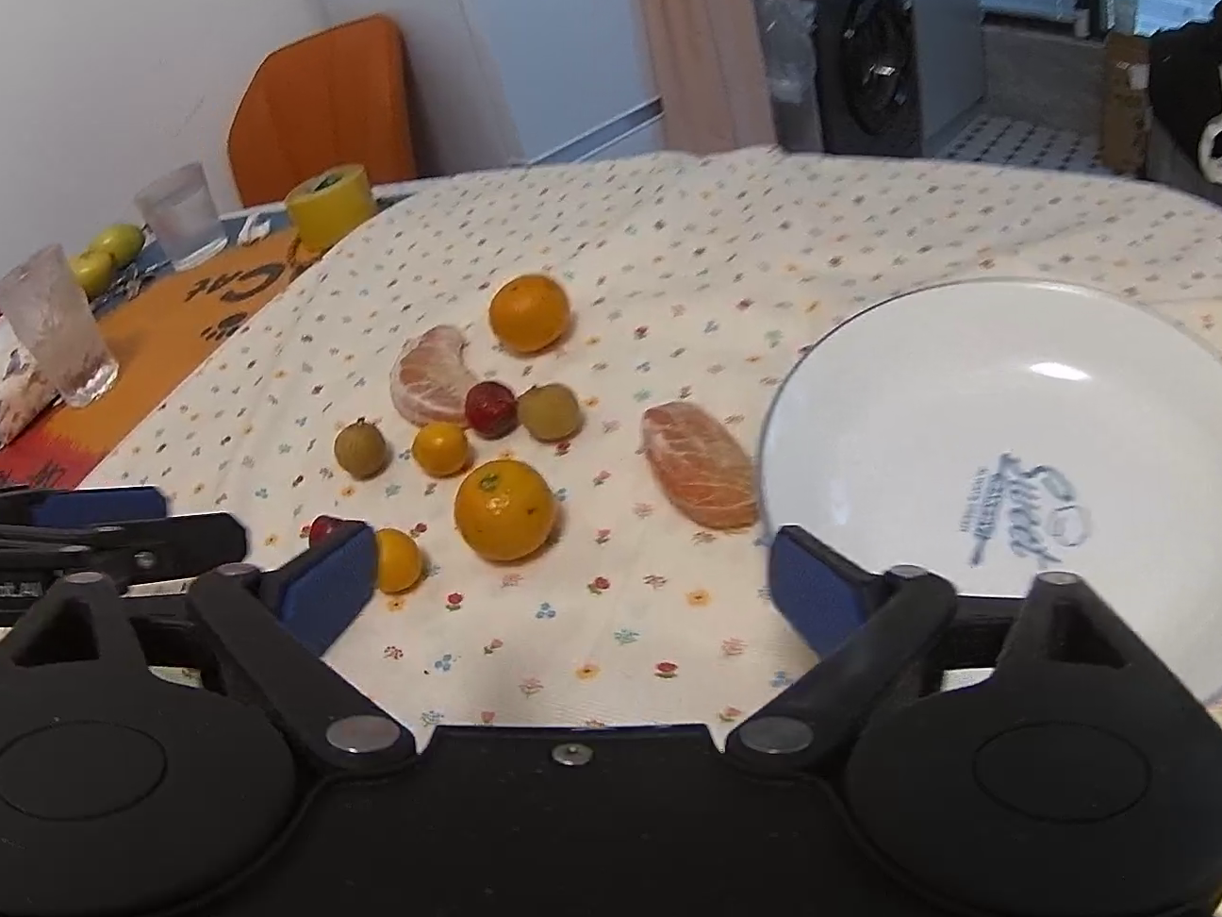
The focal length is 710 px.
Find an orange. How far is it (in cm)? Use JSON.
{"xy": [506, 505], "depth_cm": 25.6}
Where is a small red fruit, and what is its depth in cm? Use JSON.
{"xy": [491, 410], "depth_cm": 32.4}
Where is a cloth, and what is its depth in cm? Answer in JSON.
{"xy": [701, 270], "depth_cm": 40.6}
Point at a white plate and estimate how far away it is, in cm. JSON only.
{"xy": [988, 437], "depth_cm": 24.5}
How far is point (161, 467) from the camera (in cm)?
38.0
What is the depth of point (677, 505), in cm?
26.3
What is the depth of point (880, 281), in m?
0.355
